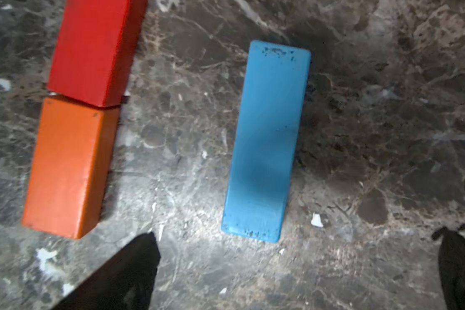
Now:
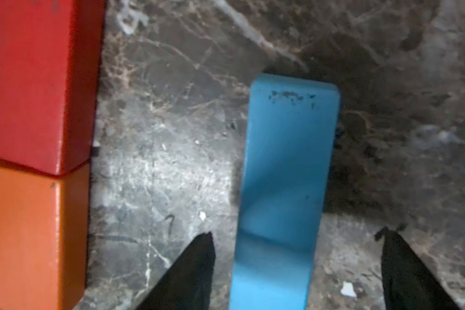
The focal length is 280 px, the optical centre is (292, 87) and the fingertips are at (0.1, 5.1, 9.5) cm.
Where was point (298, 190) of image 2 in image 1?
[279, 122]
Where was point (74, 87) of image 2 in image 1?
[123, 41]
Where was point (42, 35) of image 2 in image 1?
[107, 3]
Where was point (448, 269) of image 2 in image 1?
[393, 202]
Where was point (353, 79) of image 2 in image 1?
[321, 50]
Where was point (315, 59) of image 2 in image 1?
[295, 35]
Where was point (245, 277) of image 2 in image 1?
[237, 192]
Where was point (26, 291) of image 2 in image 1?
[56, 208]
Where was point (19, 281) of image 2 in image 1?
[51, 200]
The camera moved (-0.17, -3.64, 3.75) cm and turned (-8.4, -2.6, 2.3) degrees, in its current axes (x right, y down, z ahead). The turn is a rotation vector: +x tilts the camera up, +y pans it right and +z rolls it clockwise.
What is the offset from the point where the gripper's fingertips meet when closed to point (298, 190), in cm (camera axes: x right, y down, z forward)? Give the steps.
Same point in image 1: (279, 122)
Lens distortion: small
Corrected for the turn = (279, 122) rotated by (8.4, 2.6, -2.3) degrees = (292, 81)
Disparity in y = 81 - 190 = -109 px
Pixels from centre = 81 - 87 = -6 px
Depth = (focal length * move down - pixels from centre * move ahead) / disparity = (280 * (-3.64) - (-6) * 3.75) / (-109) = (-1019.2 - (-22.5)) / (-109) = -996.7 / (-109) = 9.1 cm
Right of the camera: about 0.2 cm
Down from the camera: about 3.1 cm
From the fingertips = (right, down, depth) - fingertips = (0.2, 3.1, 9.1) - (0.1, 5.1, 9.5) = (0.1, -2.0, -0.4) cm
Between the fingers? no
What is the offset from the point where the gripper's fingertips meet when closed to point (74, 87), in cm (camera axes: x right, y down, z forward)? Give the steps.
Same point in image 1: (123, 41)
Lens distortion: small
Corrected for the turn = (123, 41) rotated by (8.4, 2.6, -2.3) degrees = (132, 6)
Disparity in y = 6 - 87 = -81 px
Pixels from centre = 6 - 87 = -81 px
Depth = (focal length * move down - pixels from centre * move ahead) / disparity = (280 * (-3.64) - (-81) * 3.75) / (-81) = (-1019.2 - (-303.75)) / (-81) = -715.45 / (-81) = 8.8 cm
Right of the camera = (x - centre x) * depth / focal length = (74 - 292) * 8.8 / 280 = -6.9 cm
Down from the camera = (y - centre y) * depth / focal length = (87 - 87) * 8.8 / 280 = 0.0 cm
From the fingertips = (right, down, depth) - fingertips = (-6.9, 0.0, 8.8) - (0.1, 5.1, 9.5) = (-7.0, -5.1, -0.7) cm
Between the fingers? no
